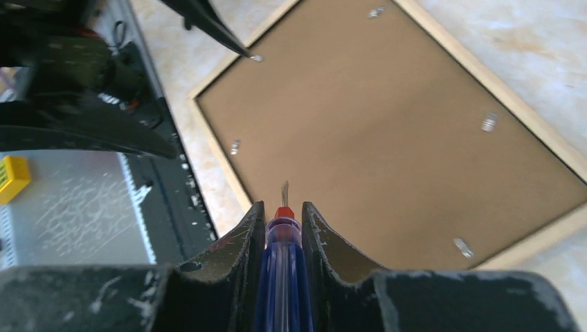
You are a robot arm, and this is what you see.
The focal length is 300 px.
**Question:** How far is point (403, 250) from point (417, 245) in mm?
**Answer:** 17 millimeters

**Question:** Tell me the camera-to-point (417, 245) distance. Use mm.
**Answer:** 341 millimeters

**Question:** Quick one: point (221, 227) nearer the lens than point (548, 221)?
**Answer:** No

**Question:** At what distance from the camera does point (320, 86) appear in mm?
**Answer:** 417 millimeters

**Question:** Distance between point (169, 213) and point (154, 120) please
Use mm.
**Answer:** 168 millimeters

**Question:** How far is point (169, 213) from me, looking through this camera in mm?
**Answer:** 485 millimeters

